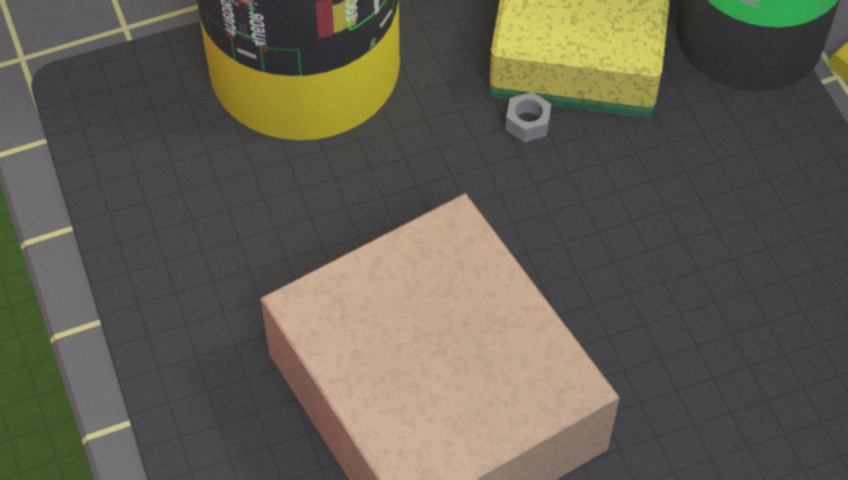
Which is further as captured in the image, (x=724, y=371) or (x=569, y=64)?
(x=569, y=64)

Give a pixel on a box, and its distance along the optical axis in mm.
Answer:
[438,359], 541 mm

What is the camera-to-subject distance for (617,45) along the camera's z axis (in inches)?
24.70

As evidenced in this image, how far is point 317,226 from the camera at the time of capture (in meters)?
0.618

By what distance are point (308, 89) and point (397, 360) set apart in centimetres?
12.4

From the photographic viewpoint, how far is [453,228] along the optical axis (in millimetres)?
568

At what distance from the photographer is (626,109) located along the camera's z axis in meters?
0.642

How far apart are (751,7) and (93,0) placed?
0.266 m

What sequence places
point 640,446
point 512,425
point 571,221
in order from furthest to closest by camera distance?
1. point 571,221
2. point 640,446
3. point 512,425

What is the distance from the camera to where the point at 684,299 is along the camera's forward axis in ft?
1.974

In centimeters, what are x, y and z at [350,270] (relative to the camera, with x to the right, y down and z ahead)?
(-2.5, 1.0, 55.9)

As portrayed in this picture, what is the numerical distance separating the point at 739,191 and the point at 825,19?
73 mm

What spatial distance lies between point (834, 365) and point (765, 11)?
5.25 inches

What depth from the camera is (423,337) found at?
546mm

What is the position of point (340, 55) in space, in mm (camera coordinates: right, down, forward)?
(-31, -67, 602)

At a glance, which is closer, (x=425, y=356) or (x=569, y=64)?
(x=425, y=356)

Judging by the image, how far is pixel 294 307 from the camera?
0.552 m

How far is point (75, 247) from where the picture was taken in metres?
0.614
